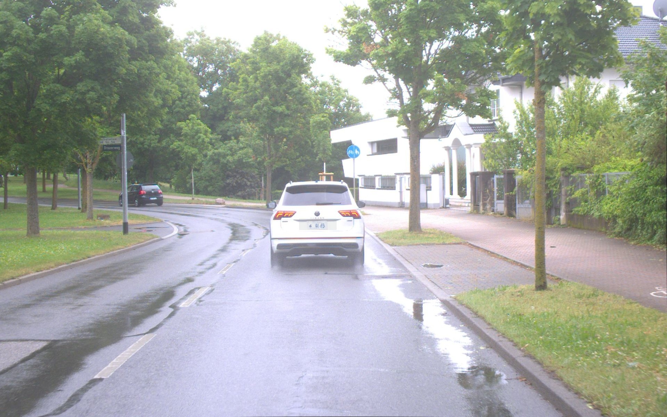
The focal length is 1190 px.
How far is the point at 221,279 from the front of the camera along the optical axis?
20884 millimetres

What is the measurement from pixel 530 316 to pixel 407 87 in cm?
2017

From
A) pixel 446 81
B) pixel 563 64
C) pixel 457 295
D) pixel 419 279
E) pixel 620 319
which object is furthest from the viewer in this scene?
pixel 446 81

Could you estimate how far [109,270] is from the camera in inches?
959

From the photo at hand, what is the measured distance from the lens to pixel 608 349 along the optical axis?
10486 mm

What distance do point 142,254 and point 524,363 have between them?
2243cm

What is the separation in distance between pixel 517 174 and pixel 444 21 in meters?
11.2

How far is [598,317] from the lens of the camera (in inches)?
510

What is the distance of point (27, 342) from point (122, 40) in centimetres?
2068

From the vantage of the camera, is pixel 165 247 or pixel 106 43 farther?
pixel 165 247

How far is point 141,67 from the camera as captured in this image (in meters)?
34.0

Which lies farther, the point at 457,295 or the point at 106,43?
the point at 106,43

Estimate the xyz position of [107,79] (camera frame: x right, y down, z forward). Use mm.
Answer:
(-6162, -3424, 32820)

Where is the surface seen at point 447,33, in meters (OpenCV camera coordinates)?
(3.30, -4.79, 33.66)

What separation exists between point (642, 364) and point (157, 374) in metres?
4.04

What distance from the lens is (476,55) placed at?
2973 centimetres

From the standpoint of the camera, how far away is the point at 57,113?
3215cm

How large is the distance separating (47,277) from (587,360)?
13.3 meters

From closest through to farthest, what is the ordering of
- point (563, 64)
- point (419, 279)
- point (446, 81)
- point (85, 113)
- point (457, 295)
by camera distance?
point (563, 64) → point (457, 295) → point (419, 279) → point (446, 81) → point (85, 113)

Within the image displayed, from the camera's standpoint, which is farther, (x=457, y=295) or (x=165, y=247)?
(x=165, y=247)

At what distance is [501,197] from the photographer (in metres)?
44.2

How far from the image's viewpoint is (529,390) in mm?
9387

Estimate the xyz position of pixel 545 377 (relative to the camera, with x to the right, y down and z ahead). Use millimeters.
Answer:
(1731, 1387, 9591)
